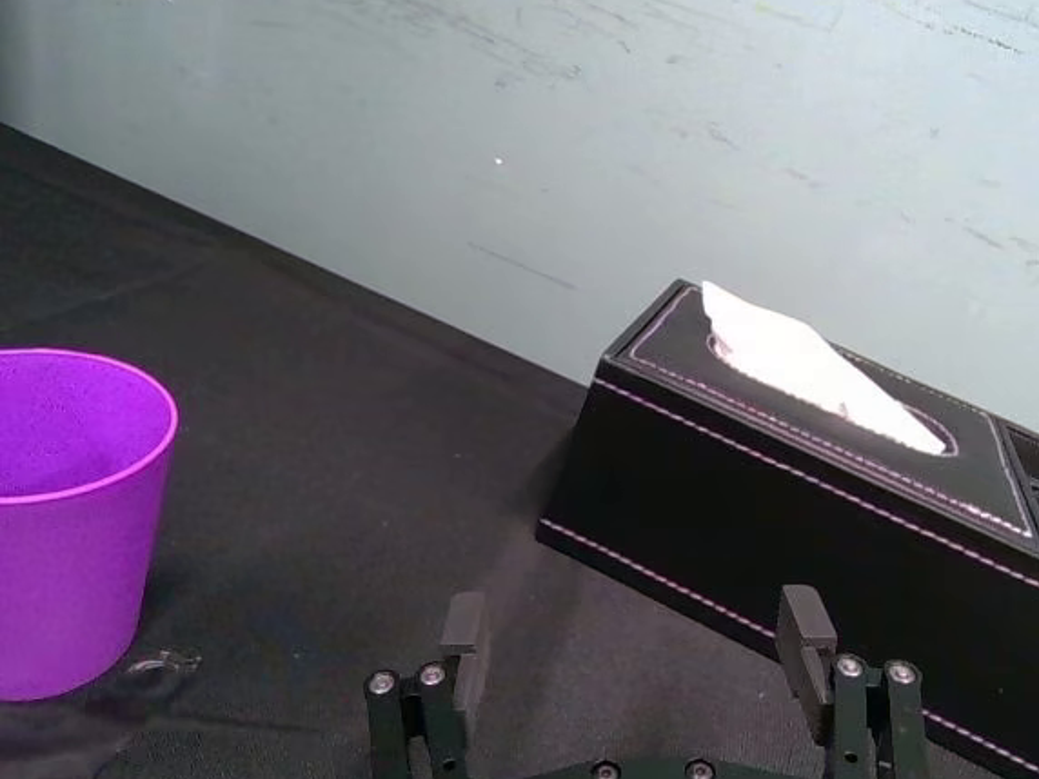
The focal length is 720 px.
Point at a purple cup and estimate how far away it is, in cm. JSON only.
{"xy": [66, 529], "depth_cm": 16.6}
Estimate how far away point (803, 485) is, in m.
0.26
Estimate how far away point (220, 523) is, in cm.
26.9
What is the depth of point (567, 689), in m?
0.26
